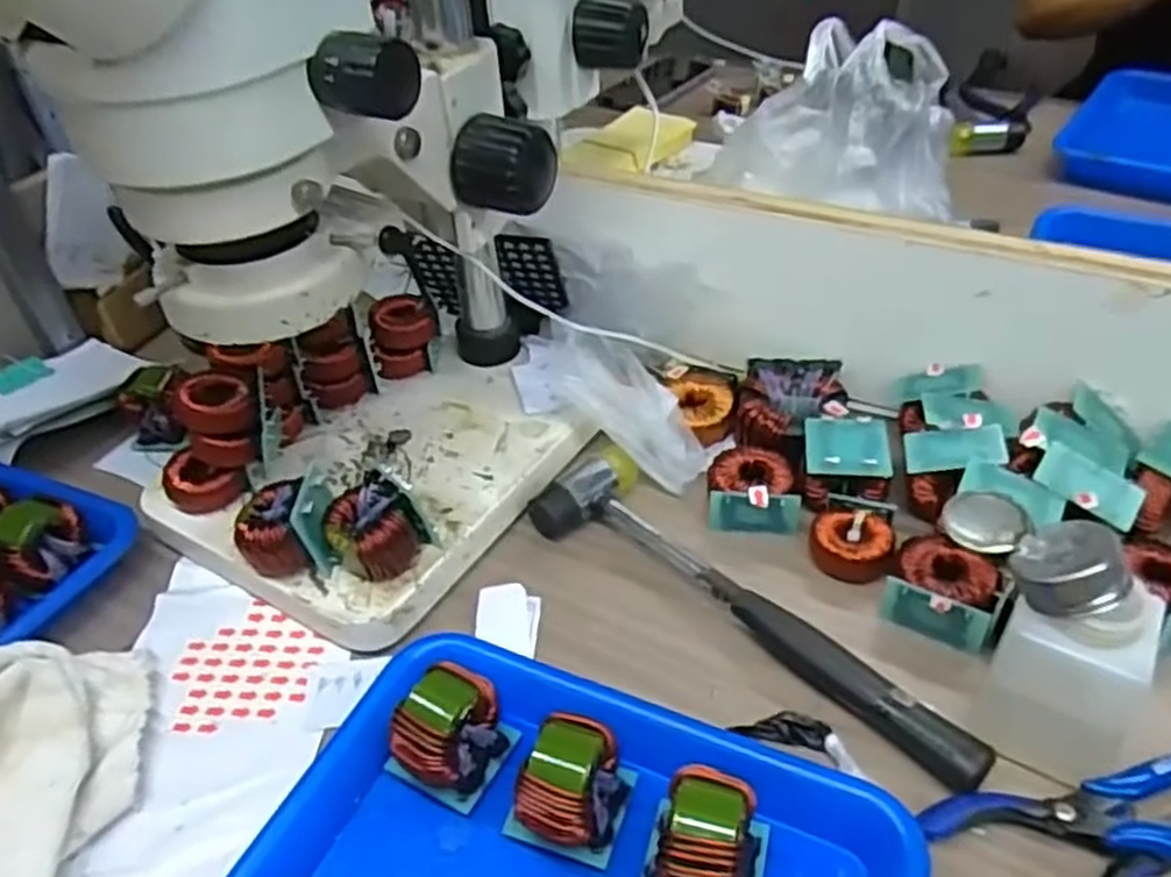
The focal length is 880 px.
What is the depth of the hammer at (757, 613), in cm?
46.0
